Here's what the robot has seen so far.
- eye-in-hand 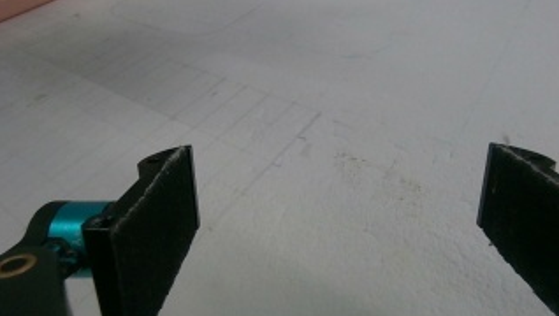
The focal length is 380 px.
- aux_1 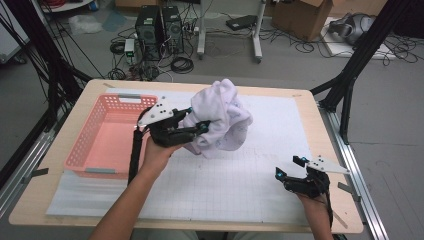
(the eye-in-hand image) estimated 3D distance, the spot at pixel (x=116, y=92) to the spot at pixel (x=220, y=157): 110 millimetres
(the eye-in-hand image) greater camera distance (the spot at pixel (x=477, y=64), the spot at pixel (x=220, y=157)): the spot at pixel (x=477, y=64)
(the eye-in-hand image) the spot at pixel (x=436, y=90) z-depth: 227 millimetres
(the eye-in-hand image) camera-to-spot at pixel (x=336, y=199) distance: 178 millimetres
